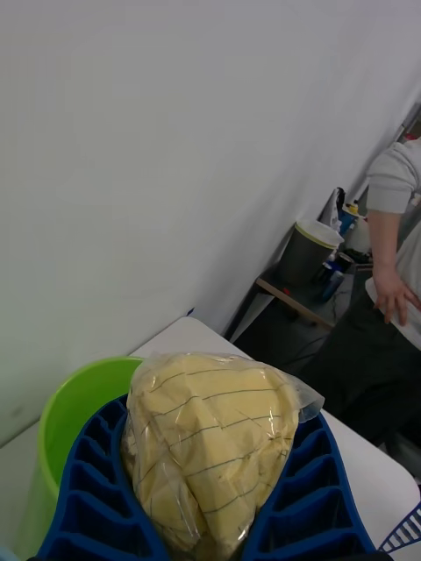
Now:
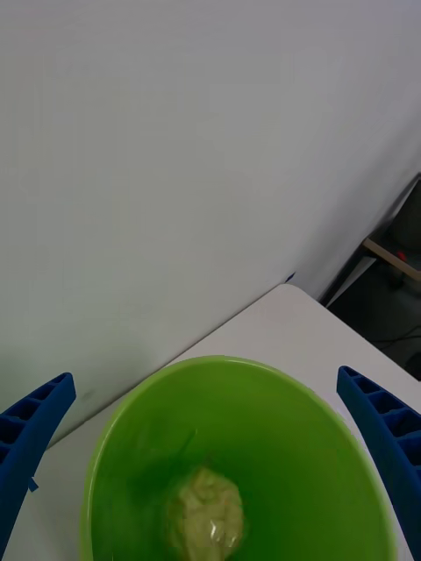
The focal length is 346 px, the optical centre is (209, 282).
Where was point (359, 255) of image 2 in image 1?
[254, 292]
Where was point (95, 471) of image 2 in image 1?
[44, 421]
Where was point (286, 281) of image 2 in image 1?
[187, 315]
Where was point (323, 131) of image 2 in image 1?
[199, 203]
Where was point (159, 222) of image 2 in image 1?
[79, 268]
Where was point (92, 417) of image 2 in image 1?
[18, 435]
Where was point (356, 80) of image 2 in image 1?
[218, 170]
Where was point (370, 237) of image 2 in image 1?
[261, 277]
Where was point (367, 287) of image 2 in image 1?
[268, 322]
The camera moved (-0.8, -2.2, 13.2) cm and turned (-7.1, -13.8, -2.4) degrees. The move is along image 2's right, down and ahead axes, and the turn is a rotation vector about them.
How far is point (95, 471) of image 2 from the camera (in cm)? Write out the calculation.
In image 1: (44, 421)
Lens distortion: small
Without the rotation = (44, 421) rotated by (7.1, 13.8, 2.4) degrees = (137, 360)
Parallax in y = 360 − 471 = -111 px
Pixels from centre = 360 − 282 = 78 px
Depth = (focal length × move down − pixels from centre × move ahead) / parallax = (346 × (-2.2) − 78 × 13.2) / (-111) = (-761.2 − 1029.6) / (-111) = -1790.8 / (-111) = 16.1 cm
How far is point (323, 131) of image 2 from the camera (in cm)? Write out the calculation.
In image 1: (199, 203)
Lens distortion: small
Without the rotation = (199, 203) rotated by (7.1, 13.8, 2.4) degrees = (289, 155)
Parallax in x = 289 − 323 = -34 px
Pixels from centre = 289 − 209 = 80 px
Depth = (focal length × move right − pixels from centre × move ahead) / parallax = (346 × (-0.8) − 80 × 13.2) / (-34) = (-276.8 − 1056) / (-34) = -1332.8 / (-34) = 39.2 cm
